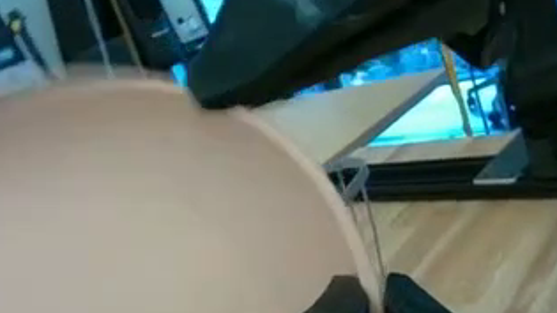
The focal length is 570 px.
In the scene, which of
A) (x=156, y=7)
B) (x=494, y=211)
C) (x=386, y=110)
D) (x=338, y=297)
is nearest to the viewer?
(x=338, y=297)

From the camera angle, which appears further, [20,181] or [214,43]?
[20,181]

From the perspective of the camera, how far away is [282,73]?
139mm

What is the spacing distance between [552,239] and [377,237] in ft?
0.655

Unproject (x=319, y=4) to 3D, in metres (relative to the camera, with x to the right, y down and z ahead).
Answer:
(0.010, -0.035, 0.134)

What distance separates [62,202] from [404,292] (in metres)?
0.119

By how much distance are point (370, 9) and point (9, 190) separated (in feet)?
0.396

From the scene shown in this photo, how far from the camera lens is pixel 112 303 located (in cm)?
16.5

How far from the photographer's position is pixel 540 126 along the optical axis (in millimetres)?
552

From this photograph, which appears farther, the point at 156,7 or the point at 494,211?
the point at 156,7

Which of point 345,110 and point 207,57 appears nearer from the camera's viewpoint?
point 207,57

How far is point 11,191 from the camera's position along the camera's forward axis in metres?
0.178

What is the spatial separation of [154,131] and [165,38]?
213.3cm

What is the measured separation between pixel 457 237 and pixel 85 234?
1.562ft

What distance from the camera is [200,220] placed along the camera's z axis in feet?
0.524

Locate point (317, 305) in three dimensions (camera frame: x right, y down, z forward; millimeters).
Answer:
(6, 23, 88)

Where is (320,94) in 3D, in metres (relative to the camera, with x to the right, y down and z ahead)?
(0.118, -0.166, 1.570)

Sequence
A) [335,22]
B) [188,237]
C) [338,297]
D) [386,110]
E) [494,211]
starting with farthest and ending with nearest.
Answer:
1. [386,110]
2. [494,211]
3. [188,237]
4. [335,22]
5. [338,297]

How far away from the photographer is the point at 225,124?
5.87 inches

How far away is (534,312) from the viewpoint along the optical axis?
1.400 feet

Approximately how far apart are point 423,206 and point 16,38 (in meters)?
3.022

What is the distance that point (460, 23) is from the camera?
0.151 m

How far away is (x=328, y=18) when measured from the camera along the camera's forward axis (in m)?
0.132
